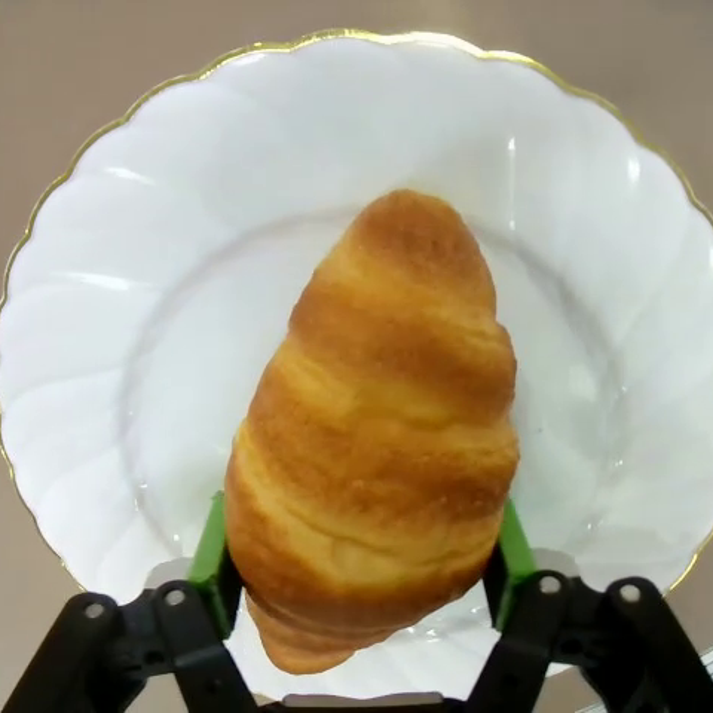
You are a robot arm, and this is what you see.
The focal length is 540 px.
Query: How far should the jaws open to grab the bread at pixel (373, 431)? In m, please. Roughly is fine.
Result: 0.05 m or so.
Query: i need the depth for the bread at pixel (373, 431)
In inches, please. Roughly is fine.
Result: About 4 in.
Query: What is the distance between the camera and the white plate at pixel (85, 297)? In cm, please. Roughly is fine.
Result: 13 cm.
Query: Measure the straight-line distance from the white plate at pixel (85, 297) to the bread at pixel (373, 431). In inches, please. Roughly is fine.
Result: Roughly 3 in.
